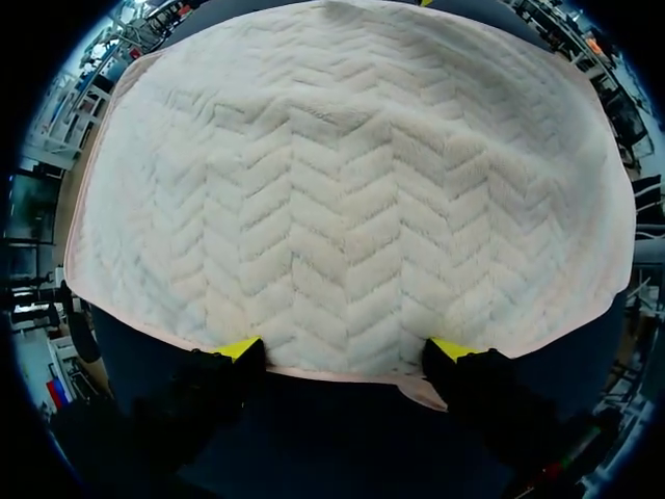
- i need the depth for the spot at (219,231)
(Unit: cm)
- About 10.1 centimetres.
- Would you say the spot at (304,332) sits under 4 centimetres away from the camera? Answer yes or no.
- No.
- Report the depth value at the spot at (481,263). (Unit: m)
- About 0.097 metres.
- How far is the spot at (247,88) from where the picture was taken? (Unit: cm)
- About 9.7 centimetres.
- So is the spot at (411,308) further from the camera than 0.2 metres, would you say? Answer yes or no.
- No.
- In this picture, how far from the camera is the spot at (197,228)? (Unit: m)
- About 0.102 metres.
